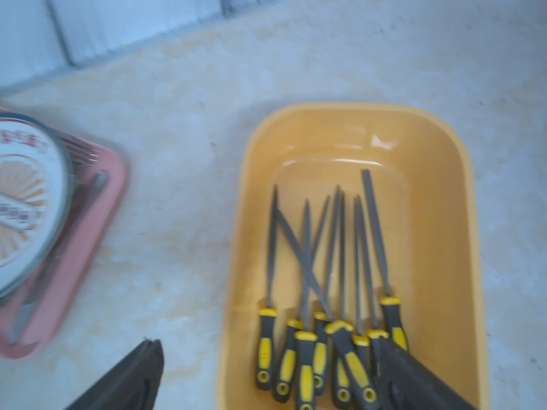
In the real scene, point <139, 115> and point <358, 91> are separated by 25.2 centimetres, point to point.
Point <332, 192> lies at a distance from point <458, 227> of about 9.8 centimetres.
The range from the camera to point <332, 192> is 22.9 centimetres.
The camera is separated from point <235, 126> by 25.8 centimetres.
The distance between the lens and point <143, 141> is 25.7 centimetres.
